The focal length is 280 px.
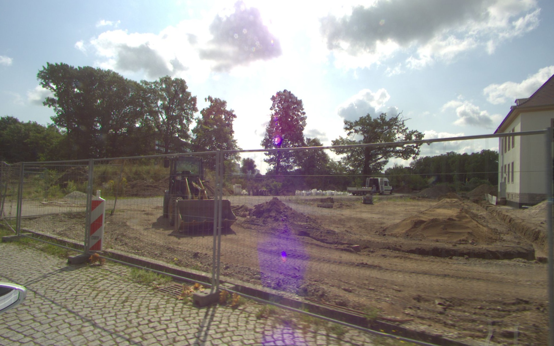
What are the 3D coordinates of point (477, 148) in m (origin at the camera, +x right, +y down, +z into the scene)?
(1.74, -0.25, 2.47)

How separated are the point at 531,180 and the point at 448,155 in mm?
35430

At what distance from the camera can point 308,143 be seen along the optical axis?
5779 centimetres

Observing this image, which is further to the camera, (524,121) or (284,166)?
(284,166)

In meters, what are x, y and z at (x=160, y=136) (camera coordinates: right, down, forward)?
(-27.50, -9.42, 66.53)

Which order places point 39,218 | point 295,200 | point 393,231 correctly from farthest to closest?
point 295,200 > point 393,231 > point 39,218

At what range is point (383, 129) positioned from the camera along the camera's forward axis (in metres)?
64.5

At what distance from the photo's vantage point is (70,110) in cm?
6797

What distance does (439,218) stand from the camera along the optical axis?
11.3 m

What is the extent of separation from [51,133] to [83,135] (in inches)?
382

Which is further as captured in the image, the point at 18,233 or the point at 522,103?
the point at 522,103

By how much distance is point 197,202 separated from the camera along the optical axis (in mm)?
9391

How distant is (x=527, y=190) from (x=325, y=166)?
30.1 meters

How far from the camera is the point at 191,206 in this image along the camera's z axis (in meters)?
9.30

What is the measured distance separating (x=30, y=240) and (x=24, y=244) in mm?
577

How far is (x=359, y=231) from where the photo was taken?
1229cm

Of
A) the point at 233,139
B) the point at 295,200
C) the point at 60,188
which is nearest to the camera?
the point at 60,188

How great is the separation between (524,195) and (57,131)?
9478 centimetres

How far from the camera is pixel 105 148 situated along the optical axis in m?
64.0

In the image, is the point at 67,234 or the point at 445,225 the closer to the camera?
the point at 67,234

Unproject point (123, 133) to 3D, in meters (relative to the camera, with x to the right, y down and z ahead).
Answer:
(-37.99, -10.69, 70.19)

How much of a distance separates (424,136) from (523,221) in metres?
42.5

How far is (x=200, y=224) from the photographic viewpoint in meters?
8.92
